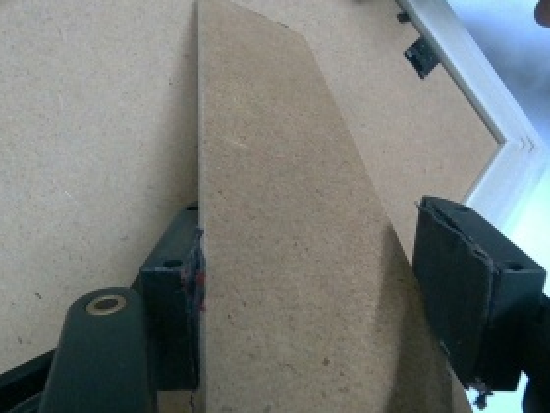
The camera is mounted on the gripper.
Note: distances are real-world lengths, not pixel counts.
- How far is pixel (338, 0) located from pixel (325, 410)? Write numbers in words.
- Eight inches.
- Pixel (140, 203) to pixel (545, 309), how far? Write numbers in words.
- Four inches.
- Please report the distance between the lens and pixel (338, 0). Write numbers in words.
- Eight inches.
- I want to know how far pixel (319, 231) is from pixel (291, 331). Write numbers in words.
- One inch.
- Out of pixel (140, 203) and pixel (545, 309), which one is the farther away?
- Pixel (140, 203).
